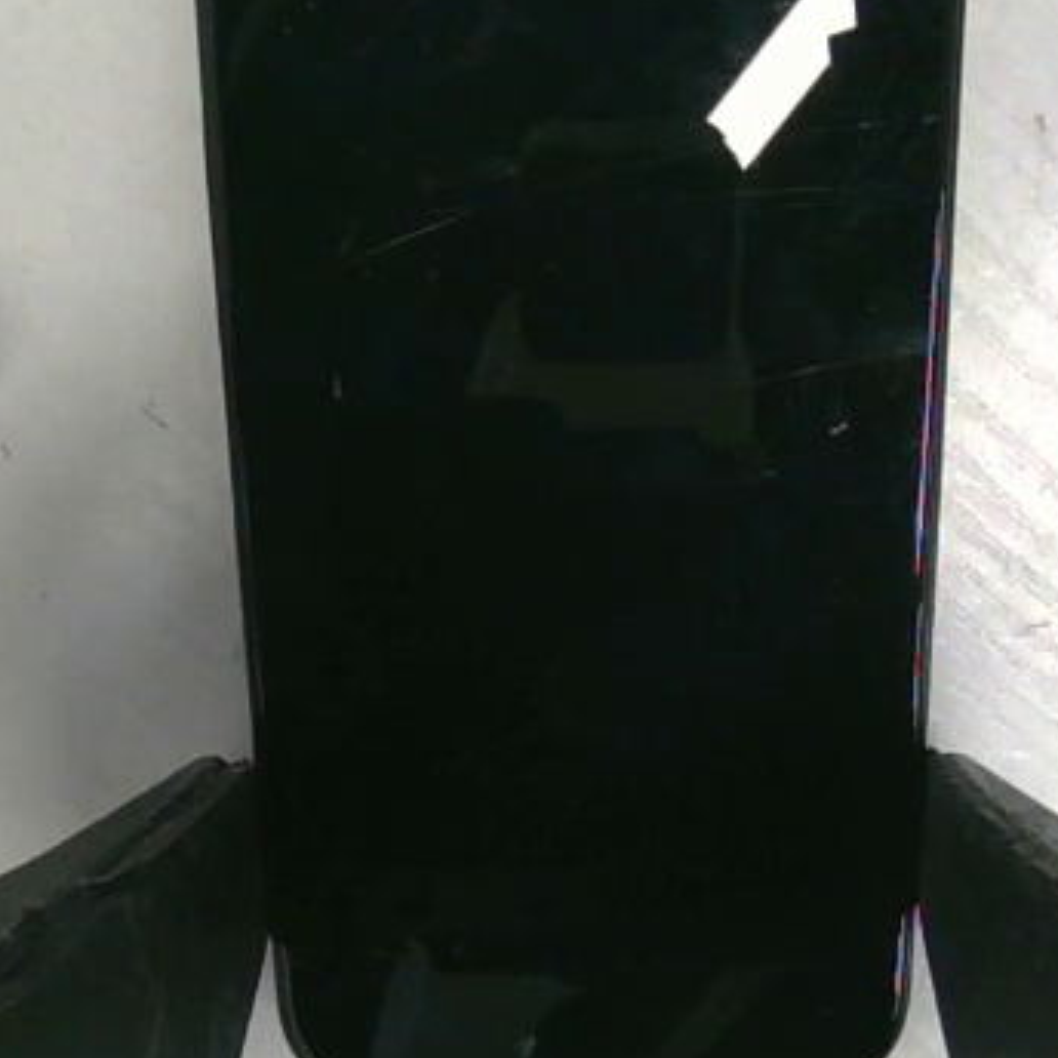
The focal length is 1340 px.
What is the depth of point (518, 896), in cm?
14.8
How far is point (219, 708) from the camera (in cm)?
15.0
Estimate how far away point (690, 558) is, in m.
0.137
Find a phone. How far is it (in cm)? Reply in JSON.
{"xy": [582, 78], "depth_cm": 12.4}
